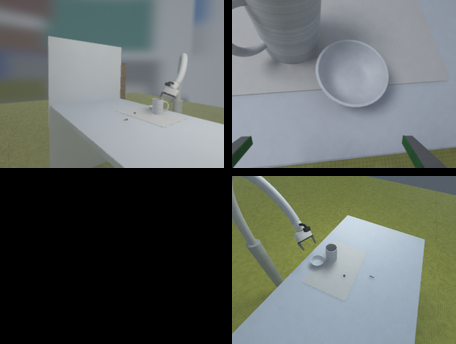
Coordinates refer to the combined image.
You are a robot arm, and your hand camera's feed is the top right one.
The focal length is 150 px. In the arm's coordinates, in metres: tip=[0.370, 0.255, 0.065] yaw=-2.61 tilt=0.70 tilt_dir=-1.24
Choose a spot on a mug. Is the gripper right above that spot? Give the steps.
Mug: pixel (283, 29)
Going straight down, the gripper lands at: (321, 142)
Gap right in the image ~ -0.042 m
Gap up in the image ~ 0.096 m
Image right, in the arm's axes = (cos(yaw), sin(yaw)) = (cos(-2.61), sin(-2.61)) = (-0.862, -0.507)
Image up, in the arm's axes = (-sin(yaw), cos(yaw)) = (0.507, -0.862)
Move = gap right * image right + gap up * image up = -0.042 * (-0.862, -0.507) + 0.096 * (0.507, -0.862) = (0.085, -0.061) m
Goal = tip + move = (0.370, 0.255) + (0.085, -0.061) = (0.455, 0.194) m
Length of the move = sqrt(0.085**2 + (-0.061)**2) = 0.105 m
Lined up (within 0.02 m)? 0.105 >= 0.02, so no
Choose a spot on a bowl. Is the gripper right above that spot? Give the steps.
Bowl: pixel (352, 73)
Going straight down, the gripper lands at: (321, 142)
Gap right in the image ~ 0.036 m
Gap up in the image ~ 0.087 m
Image right, in the arm's axes = (cos(yaw), sin(yaw)) = (cos(-2.61), sin(-2.61)) = (-0.862, -0.507)
Image up, in the arm's axes = (-sin(yaw), cos(yaw)) = (0.507, -0.862)
Move = gap right * image right + gap up * image up = 0.036 * (-0.862, -0.507) + 0.087 * (0.507, -0.862) = (0.013, -0.093) m
Goal = tip + move = (0.370, 0.255) + (0.013, -0.093) = (0.383, 0.162) m
Length of the move = sqrt(0.013**2 + (-0.093)**2) = 0.094 m
Lined up (within 0.02 m)? 0.094 >= 0.02, so no
